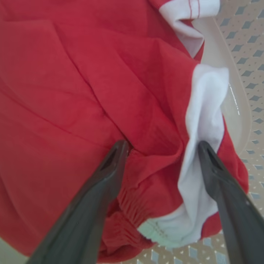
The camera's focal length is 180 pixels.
depth at the spot at (1, 51) ... 0.12 m.
the spot at (143, 28) depth from viewpoint ... 0.13 m.
distance the spot at (1, 51) to the clothing seen at (53, 91) ... 0.04 m.
range to the clothing seen at (53, 91) ... 0.13 m.
the spot at (32, 126) z distance from camera ... 0.13 m.
